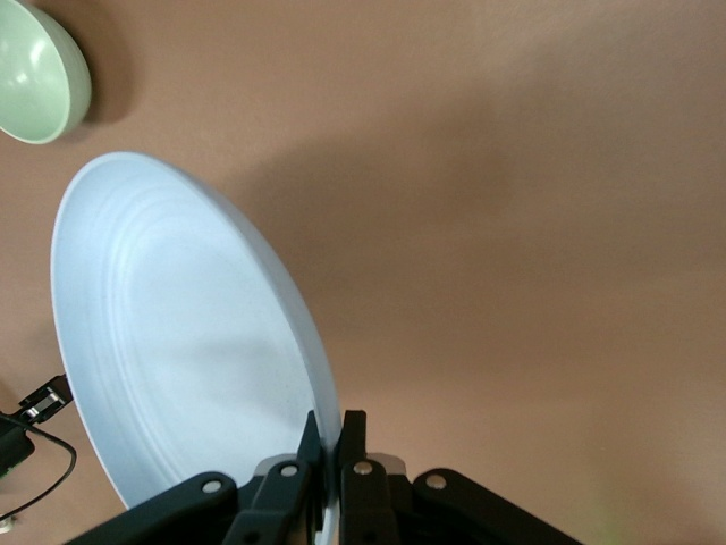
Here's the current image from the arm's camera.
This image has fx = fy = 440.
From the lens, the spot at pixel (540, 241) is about 40.3 cm away.
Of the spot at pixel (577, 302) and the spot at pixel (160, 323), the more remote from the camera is the spot at pixel (577, 302).
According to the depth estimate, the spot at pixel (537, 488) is 52.6 cm from the camera.
